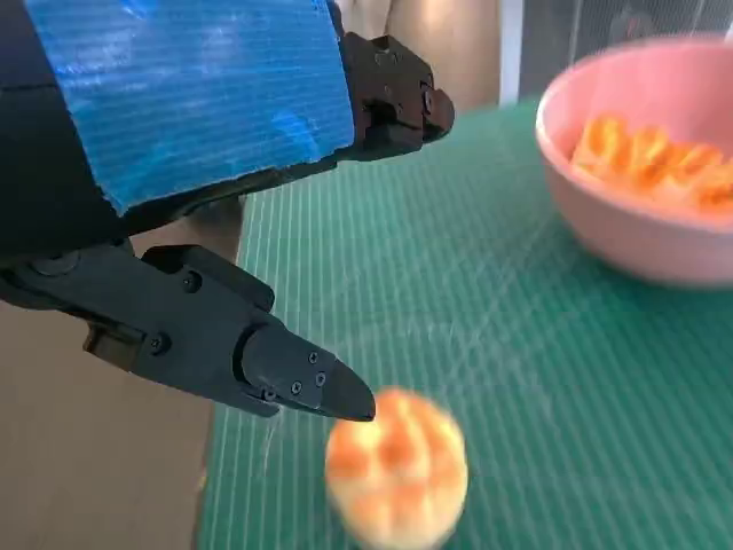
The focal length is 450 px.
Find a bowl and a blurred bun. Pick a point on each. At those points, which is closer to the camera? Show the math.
Bowl: at (640, 234), depth ≈ 23.4 cm
Blurred bun: at (397, 465), depth ≈ 20.2 cm
Depths: 20.2 < 23.4
Answer: blurred bun
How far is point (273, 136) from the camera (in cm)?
6.6
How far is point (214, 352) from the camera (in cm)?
8.8
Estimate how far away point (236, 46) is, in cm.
6.0
